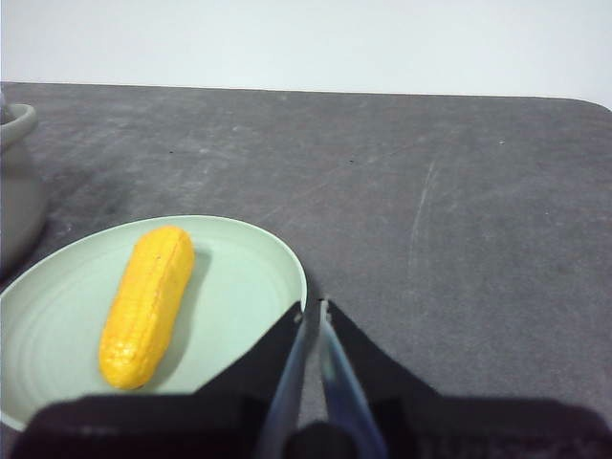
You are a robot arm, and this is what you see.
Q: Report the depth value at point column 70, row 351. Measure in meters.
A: 0.273 meters
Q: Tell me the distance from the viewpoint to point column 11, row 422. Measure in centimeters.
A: 20.8 centimeters
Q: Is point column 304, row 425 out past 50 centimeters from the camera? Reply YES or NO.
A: NO
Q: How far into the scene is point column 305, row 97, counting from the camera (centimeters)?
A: 73.9 centimeters
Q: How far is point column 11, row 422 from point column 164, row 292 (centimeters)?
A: 10.0 centimeters
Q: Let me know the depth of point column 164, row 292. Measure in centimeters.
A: 27.5 centimeters
